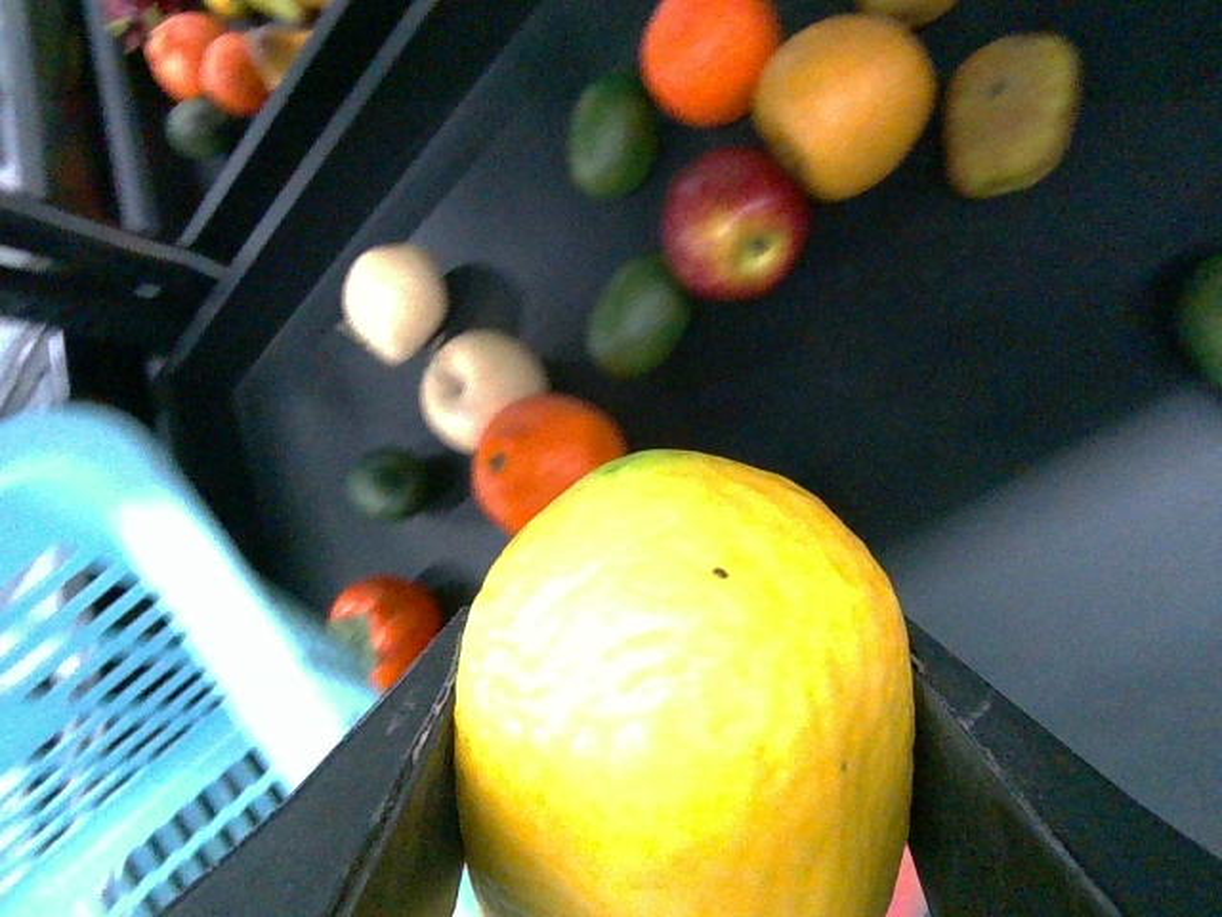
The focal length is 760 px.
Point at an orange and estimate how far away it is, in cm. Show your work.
Position in the image: (846, 94)
Edge pixels: (788, 40), (904, 156)
Size in pixels = √((904 − 788)² + (156 − 40)²) = 164 px
Physical size ≈ 8.7 cm
Depth = focal length × physical size ÷ size in pixels = 760 × 8.7 ÷ 164 = 40.3 cm
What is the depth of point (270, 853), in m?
0.06
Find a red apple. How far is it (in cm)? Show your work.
Position in the image: (736, 214)
Edge pixels: (679, 277), (784, 172)
Size in pixels = √((784 − 679)² + (277 − 172)²) = 148 px
Physical size ≈ 8.1 cm
Depth = focal length × physical size ÷ size in pixels = 760 × 8.1 ÷ 148 = 41.6 cm
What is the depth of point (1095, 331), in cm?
35.6
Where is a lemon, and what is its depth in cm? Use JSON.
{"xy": [684, 686], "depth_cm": 6.8}
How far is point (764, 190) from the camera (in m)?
0.42
